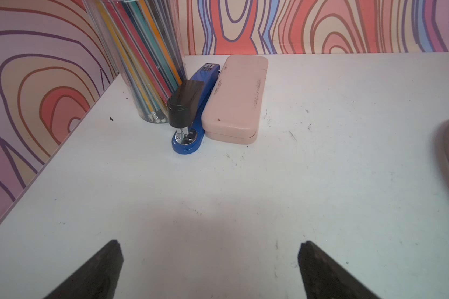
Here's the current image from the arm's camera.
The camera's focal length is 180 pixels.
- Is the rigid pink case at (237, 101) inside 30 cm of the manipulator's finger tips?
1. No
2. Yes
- 2
